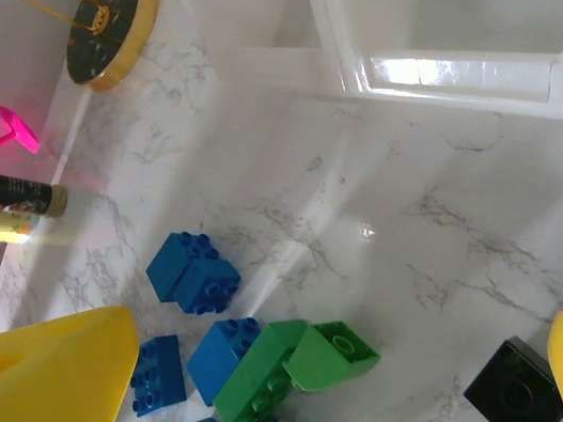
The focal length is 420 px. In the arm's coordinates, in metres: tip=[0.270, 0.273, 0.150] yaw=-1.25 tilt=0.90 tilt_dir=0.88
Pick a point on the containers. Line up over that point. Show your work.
Containers: pixel (458, 80)
Spot straight below the gripper: (501, 315)
Gap right in the picture: about 0.002 m
Gap up in the picture: about 0.105 m
Picture right, in the arm's axes = (cos(yaw), sin(yaw)) = (cos(-1.25), sin(-1.25)) = (0.315, -0.949)
Picture up, in the arm's axes = (-sin(yaw), cos(yaw)) = (0.949, 0.315)
Move = gap right * picture right + gap up * picture up = 0.002 * (0.315, -0.949) + 0.105 * (0.949, 0.315) = (0.100, 0.031) m
Goal = tip + move = (0.270, 0.273) + (0.100, 0.031) = (0.370, 0.304) m
Distance to move = sqrt(0.100^2 + 0.031^2) = 0.105 m
Lined up before moving (within 0.02 m)? 0.105 >= 0.02, so no
